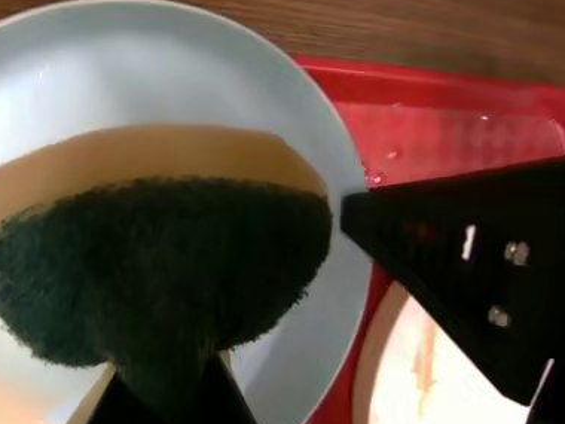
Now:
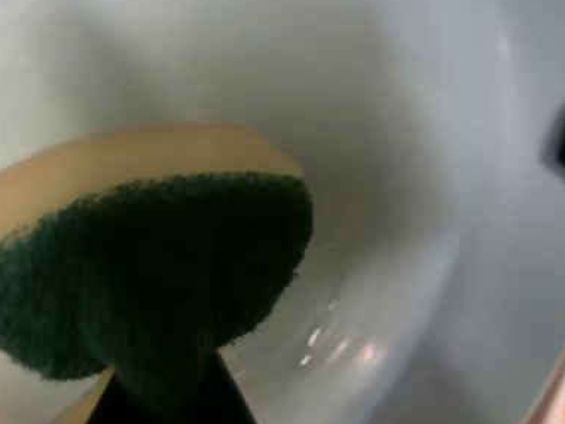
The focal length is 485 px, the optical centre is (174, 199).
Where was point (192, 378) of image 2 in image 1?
on the gripper
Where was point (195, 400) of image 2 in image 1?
on the gripper
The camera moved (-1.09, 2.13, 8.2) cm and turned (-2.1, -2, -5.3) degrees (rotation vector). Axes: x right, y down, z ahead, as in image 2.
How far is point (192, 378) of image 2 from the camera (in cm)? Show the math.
Match in image 1: it moves with the camera, so can't triangulate
Estimated depth ≈ 7.3 cm
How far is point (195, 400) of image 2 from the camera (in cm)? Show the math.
Match in image 1: it moves with the camera, so can't triangulate
Estimated depth ≈ 7.3 cm
